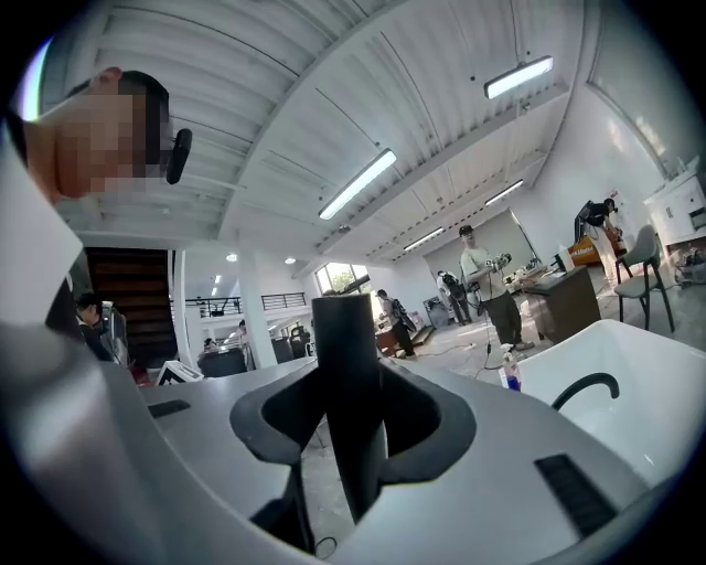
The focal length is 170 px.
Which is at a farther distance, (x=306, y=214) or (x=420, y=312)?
(x=420, y=312)

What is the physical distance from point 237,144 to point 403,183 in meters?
2.36

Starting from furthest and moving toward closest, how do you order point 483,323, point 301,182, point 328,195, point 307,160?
point 483,323 → point 328,195 → point 301,182 → point 307,160

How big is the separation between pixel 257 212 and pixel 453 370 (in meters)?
3.72

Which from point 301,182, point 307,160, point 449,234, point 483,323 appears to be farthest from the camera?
point 449,234

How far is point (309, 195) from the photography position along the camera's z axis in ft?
7.37

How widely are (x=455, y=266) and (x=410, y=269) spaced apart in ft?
5.10

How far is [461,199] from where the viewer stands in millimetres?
3637

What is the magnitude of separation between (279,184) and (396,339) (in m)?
3.88

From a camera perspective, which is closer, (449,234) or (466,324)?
(466,324)

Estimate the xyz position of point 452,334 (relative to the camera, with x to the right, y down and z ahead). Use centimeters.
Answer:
(255.5, 150.9, 379.6)

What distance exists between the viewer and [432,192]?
3153 millimetres

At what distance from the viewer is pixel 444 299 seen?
535.9 cm

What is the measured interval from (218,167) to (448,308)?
6.54 meters

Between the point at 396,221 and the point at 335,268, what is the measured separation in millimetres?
3072

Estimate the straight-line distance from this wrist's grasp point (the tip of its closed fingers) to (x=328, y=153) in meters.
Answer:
2.21

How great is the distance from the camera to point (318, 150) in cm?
162.3

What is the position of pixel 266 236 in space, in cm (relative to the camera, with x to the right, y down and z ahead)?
(-154.4, -70.3, 271.2)

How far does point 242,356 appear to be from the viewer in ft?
6.47

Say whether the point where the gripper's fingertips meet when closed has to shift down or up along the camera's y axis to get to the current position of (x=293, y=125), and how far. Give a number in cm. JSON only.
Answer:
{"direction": "up", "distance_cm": 154.0}

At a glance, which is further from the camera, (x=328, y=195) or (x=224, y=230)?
(x=328, y=195)

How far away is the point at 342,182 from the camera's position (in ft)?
7.28

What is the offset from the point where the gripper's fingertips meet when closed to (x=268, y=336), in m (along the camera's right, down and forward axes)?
(-1.147, 0.757, 1.940)

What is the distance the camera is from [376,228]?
3.92 meters

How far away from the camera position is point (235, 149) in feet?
4.00

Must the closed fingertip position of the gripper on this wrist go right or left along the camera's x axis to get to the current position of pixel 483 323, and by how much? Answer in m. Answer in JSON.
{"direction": "right", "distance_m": 3.222}

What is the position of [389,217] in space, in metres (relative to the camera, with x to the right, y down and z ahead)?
(0.822, -1.327, 3.613)
